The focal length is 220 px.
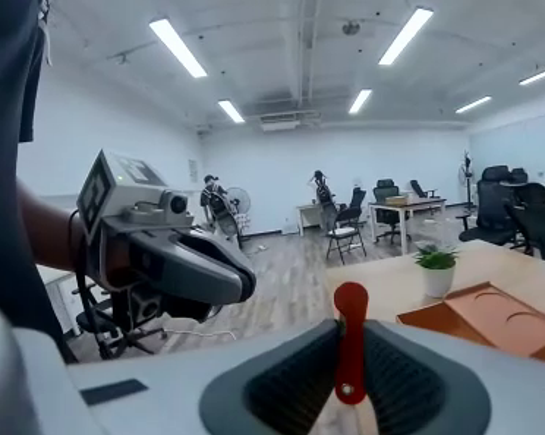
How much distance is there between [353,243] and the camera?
366.6 cm

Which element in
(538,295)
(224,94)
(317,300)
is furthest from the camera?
(224,94)

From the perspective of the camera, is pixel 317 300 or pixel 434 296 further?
pixel 317 300

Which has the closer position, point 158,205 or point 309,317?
point 158,205

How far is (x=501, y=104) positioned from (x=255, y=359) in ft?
22.915

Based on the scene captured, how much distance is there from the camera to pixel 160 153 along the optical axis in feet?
14.112

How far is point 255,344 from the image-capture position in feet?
0.259

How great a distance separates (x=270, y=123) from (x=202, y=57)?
245.8cm

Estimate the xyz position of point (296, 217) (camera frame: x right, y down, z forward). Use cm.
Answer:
(60.7, 0.4, 573.6)

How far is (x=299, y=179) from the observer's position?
5.686 m

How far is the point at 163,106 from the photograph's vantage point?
425.8 cm

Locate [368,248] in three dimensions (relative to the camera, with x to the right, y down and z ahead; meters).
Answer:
(1.569, 0.534, 3.431)

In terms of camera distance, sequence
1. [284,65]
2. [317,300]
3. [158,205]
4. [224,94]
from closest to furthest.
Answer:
[158,205] < [317,300] < [284,65] < [224,94]

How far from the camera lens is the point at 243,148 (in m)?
5.957

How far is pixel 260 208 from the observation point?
5.907 m

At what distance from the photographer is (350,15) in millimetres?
2432

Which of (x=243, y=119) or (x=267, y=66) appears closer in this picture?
(x=267, y=66)

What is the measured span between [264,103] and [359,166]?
2.888 meters

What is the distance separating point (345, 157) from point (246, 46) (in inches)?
137.71

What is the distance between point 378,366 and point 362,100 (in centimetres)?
488.3

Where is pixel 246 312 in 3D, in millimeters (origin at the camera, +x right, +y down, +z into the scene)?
(-293, 962, 2254)

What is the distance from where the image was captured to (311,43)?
9.827ft

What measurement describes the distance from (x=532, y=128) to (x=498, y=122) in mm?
1026
